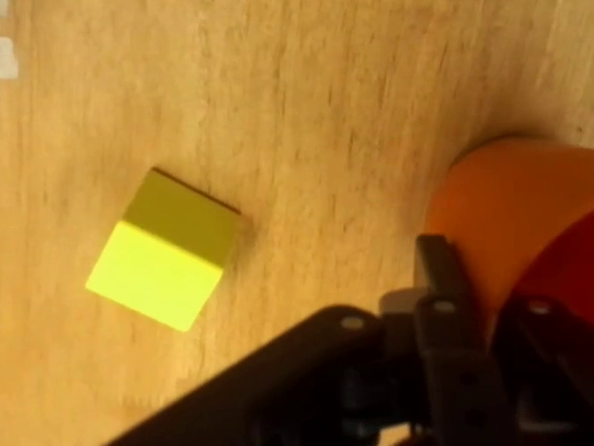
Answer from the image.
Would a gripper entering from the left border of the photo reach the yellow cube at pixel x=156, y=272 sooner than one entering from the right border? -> yes
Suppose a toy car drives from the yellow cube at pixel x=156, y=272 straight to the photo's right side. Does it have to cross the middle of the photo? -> yes
